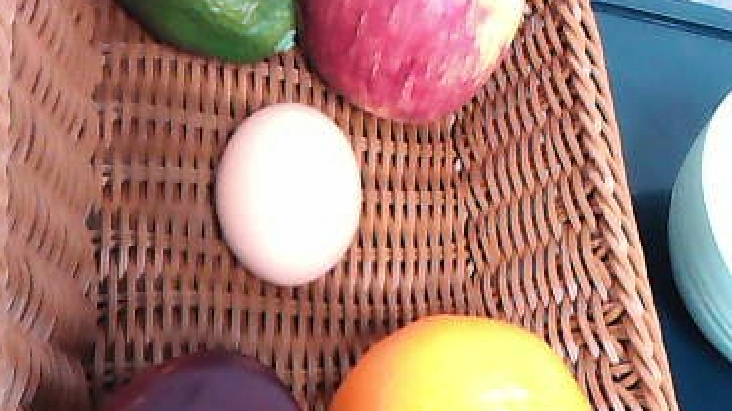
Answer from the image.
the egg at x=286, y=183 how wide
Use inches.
Somewhere near 1.7in.
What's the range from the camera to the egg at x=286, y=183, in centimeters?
Roughly 26.7cm from the viewpoint.
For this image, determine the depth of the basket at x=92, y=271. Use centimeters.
Maybe 26.9cm.
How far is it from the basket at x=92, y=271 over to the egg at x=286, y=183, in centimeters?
It comes to 6.3cm.
